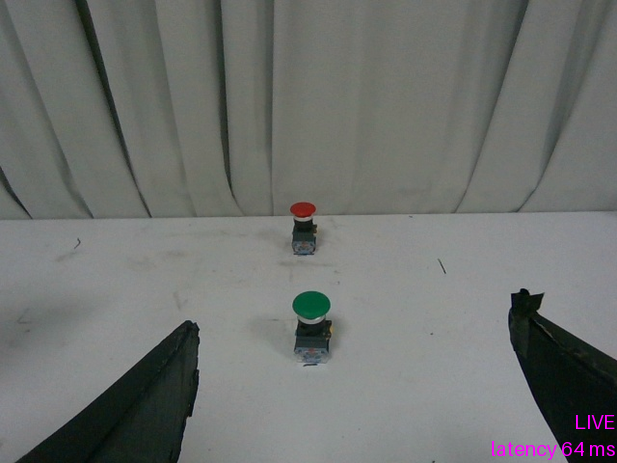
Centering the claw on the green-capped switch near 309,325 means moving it 0.8 cm to the left and 20.2 cm down.
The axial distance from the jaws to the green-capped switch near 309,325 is 21.4 cm.
